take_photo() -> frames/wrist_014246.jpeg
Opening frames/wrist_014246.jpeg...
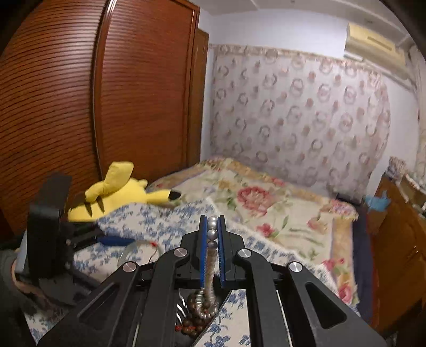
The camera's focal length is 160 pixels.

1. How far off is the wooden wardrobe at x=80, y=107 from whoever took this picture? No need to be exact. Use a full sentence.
From where the picture was taken, the wooden wardrobe at x=80, y=107 is about 55 centimeters away.
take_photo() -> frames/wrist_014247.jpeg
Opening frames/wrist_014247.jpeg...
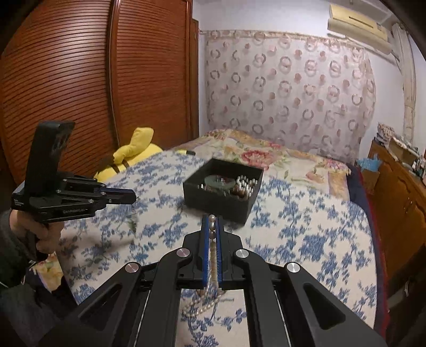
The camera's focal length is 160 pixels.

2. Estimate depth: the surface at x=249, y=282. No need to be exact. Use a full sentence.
In camera coordinates, the surface at x=249, y=282 has a depth of 6 centimeters.
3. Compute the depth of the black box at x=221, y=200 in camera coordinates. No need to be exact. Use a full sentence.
The depth at the black box at x=221, y=200 is 28 centimeters.
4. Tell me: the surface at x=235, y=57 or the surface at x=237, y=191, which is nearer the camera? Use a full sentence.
In the depth comparison of the surface at x=235, y=57 and the surface at x=237, y=191, the closer one is the surface at x=237, y=191.
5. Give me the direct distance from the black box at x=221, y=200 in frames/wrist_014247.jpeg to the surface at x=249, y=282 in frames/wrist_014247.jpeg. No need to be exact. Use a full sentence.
The distance of the black box at x=221, y=200 in frames/wrist_014247.jpeg from the surface at x=249, y=282 in frames/wrist_014247.jpeg is about 22 centimeters.
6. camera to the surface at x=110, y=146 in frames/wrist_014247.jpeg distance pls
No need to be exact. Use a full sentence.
As far as I can tell, the surface at x=110, y=146 in frames/wrist_014247.jpeg is 85 centimeters from the camera.
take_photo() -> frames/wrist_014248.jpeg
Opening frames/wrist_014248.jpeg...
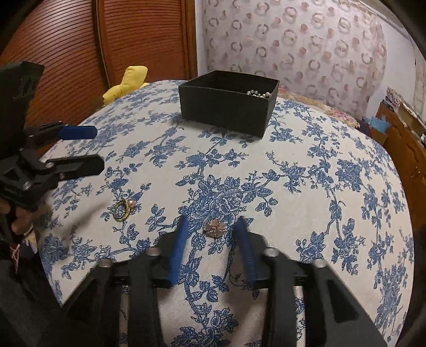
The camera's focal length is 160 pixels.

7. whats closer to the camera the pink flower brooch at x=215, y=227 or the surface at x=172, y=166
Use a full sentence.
Between the pink flower brooch at x=215, y=227 and the surface at x=172, y=166, the one that comes first in depth is the pink flower brooch at x=215, y=227.
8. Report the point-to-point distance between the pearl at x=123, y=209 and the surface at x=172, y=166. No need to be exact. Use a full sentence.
Going straight from the pearl at x=123, y=209 to the surface at x=172, y=166 covers 7 centimeters.
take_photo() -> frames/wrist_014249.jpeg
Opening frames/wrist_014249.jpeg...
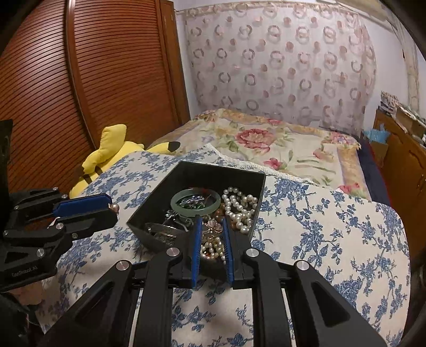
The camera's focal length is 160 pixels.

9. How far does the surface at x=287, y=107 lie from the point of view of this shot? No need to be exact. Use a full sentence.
The picture puts the surface at x=287, y=107 at a depth of 164 centimeters.
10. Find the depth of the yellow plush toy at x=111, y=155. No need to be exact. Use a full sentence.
The yellow plush toy at x=111, y=155 sits 56 centimeters from the camera.
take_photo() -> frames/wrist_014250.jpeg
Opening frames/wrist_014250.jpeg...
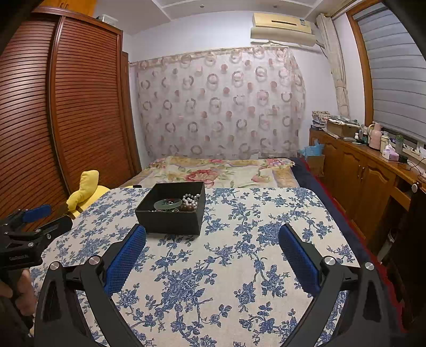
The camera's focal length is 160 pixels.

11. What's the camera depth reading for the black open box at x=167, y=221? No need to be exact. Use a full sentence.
The distance from the camera to the black open box at x=167, y=221 comes out to 30 centimeters.
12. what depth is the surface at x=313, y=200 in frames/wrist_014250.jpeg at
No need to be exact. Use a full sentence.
The surface at x=313, y=200 in frames/wrist_014250.jpeg has a depth from the camera of 37 centimeters.
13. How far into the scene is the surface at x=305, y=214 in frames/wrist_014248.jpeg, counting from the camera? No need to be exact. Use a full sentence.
The depth of the surface at x=305, y=214 in frames/wrist_014248.jpeg is 13 centimeters.
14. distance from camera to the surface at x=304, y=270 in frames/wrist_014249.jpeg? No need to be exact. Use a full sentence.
The picture puts the surface at x=304, y=270 in frames/wrist_014249.jpeg at a depth of 6 centimeters.
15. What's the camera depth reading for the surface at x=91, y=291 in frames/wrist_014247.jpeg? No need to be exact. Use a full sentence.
The camera sees the surface at x=91, y=291 in frames/wrist_014247.jpeg at a depth of 15 centimeters.
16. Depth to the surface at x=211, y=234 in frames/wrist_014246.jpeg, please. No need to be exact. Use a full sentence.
The picture puts the surface at x=211, y=234 in frames/wrist_014246.jpeg at a depth of 11 centimeters.
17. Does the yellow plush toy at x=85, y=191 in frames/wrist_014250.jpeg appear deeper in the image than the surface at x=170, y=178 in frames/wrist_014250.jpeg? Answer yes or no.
no
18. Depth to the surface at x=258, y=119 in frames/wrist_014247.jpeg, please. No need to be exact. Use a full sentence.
As far as I can tell, the surface at x=258, y=119 in frames/wrist_014247.jpeg is 200 centimeters from the camera.
